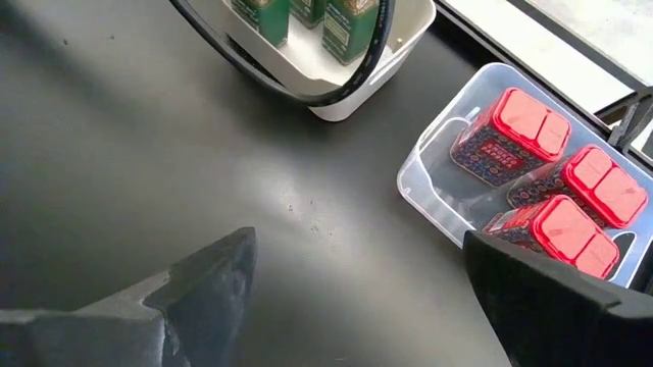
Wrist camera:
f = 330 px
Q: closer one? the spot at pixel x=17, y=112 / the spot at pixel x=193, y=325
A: The spot at pixel x=193, y=325
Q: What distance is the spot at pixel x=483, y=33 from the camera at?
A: 39.1cm
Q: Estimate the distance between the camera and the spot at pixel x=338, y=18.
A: 31.5cm
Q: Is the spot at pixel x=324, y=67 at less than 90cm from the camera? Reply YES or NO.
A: YES
